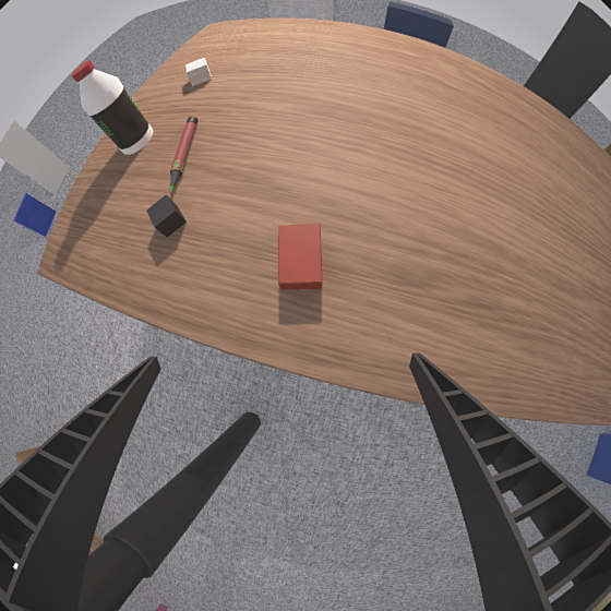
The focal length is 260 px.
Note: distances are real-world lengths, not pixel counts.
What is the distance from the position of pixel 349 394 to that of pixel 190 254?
922 mm

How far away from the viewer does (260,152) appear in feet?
0.937

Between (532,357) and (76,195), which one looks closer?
(532,357)

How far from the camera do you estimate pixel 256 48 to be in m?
0.334

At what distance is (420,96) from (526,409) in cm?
47.5

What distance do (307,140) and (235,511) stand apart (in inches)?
54.73

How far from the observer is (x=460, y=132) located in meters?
0.288

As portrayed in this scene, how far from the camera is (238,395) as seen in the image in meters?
1.041

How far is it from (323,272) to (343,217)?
0.065m

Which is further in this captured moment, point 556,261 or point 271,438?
point 271,438

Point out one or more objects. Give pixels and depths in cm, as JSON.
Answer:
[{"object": "marker", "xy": [182, 151], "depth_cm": 27.6}, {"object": "block", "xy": [299, 256], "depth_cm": 23.5}, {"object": "bottle", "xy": [112, 108], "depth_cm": 20.9}, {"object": "cube", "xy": [166, 216], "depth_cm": 24.4}]

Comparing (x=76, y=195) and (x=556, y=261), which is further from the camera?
(x=76, y=195)

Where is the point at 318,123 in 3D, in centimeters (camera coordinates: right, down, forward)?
(1.6, -23.9, 29.1)

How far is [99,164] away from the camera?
11.86 inches

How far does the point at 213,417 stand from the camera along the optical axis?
102.8 centimetres

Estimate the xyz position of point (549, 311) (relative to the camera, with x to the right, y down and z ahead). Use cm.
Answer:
(32.2, 0.8, 24.4)

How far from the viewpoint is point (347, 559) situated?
88.8 cm

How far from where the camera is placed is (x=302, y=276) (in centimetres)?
23.2
